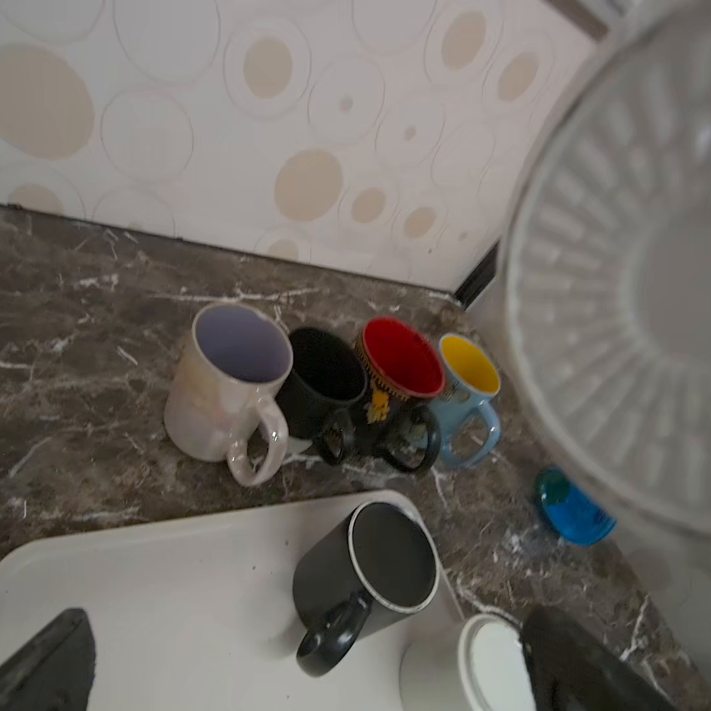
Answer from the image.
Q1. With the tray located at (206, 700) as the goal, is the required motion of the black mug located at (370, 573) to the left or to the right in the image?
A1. Left

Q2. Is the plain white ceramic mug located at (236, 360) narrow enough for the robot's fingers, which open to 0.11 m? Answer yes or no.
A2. Yes

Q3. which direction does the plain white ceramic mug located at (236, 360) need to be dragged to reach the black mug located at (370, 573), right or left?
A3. Right

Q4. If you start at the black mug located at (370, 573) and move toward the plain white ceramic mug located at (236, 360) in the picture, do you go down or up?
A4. Up

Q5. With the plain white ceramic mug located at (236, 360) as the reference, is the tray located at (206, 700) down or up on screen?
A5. Down

